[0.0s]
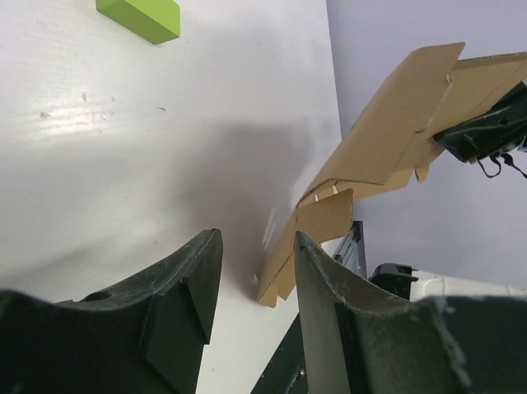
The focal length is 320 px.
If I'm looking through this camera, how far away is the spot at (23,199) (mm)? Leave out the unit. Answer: 162
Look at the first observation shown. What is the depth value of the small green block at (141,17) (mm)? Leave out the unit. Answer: 211
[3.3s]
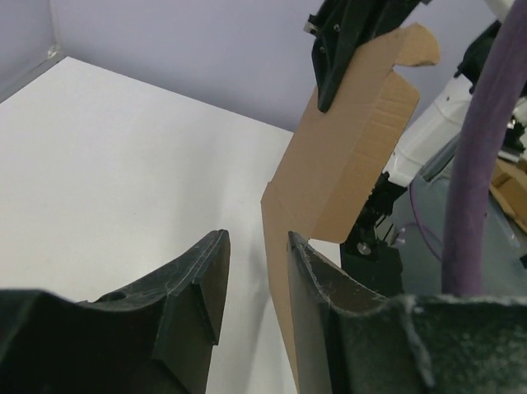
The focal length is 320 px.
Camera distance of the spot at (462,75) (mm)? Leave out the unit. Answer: 479
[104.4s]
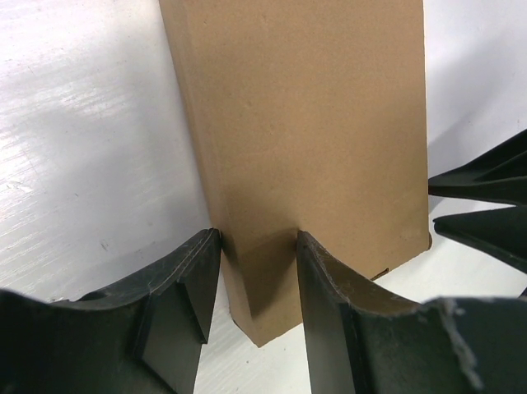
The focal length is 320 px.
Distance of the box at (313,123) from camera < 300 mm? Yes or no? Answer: yes
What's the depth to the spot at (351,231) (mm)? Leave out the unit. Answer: 171
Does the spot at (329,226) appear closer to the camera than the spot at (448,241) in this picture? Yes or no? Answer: yes
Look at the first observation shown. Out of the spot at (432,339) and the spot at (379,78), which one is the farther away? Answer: spot at (379,78)
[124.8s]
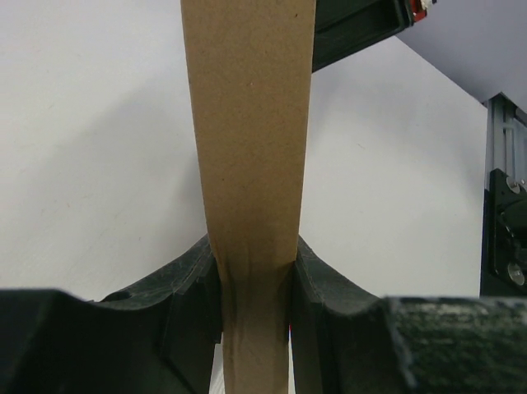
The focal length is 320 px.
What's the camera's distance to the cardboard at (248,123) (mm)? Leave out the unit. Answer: 85
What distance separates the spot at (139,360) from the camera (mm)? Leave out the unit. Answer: 47
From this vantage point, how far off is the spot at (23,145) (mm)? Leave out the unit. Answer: 247
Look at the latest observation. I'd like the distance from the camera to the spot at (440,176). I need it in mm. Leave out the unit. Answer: 452
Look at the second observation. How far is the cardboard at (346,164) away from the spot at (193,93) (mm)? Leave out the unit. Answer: 721
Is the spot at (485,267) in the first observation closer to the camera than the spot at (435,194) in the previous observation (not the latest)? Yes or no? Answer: no
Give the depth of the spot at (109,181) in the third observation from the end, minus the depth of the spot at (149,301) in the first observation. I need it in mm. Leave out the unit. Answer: 500
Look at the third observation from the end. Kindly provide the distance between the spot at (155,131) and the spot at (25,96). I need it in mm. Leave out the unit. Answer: 256
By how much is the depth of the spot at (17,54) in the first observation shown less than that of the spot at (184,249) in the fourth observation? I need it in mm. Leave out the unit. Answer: 103
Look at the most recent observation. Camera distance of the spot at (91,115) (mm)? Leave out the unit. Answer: 280
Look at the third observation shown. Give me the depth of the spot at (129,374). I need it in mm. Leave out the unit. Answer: 61
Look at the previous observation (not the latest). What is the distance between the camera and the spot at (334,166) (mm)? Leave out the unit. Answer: 157
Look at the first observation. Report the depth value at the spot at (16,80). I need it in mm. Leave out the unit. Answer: 161
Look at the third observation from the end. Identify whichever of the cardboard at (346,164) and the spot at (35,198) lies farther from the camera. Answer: spot at (35,198)
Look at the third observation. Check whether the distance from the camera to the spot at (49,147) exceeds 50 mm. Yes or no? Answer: yes
